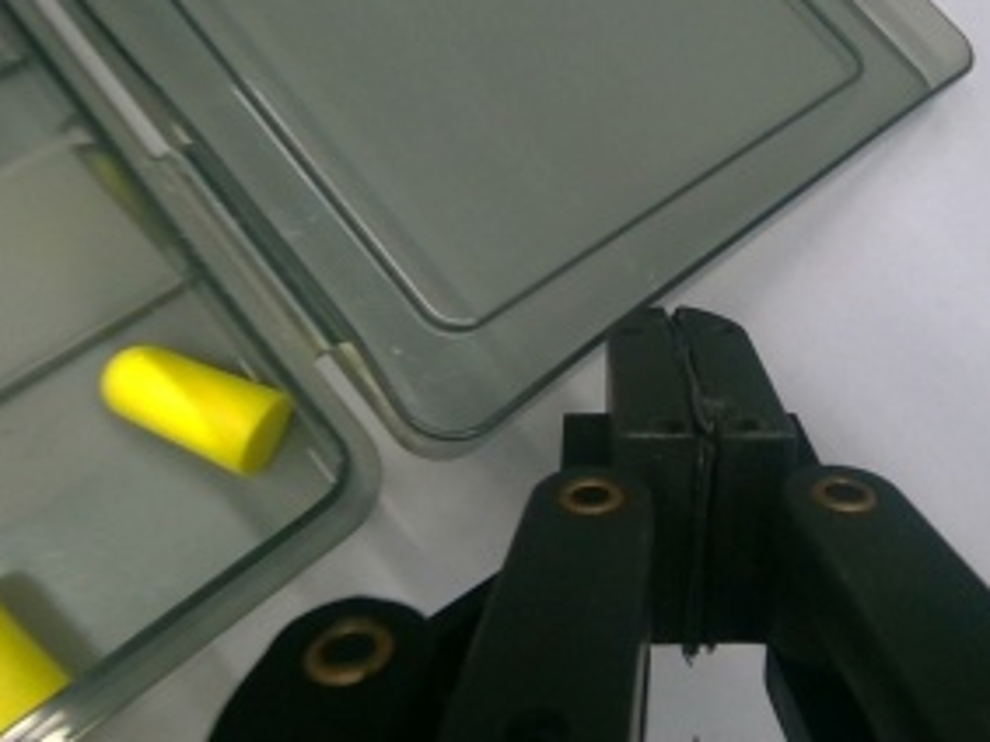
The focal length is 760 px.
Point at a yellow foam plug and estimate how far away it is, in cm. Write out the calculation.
Pixel: (211, 411)
Opposite edges: (103, 376), (277, 438)
Apparent span = √((277 − 103)² + (438 − 376)²) = 185 px
Actual span ≈ 2.5 cm
Distance from the camera = focal length × actual span / apparent span = 760 × 2.5 / 185 = 10.3 cm
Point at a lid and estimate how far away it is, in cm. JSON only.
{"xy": [488, 103], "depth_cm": 13.8}
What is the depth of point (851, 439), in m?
0.134
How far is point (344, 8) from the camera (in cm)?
13.8
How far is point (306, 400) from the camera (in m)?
0.116
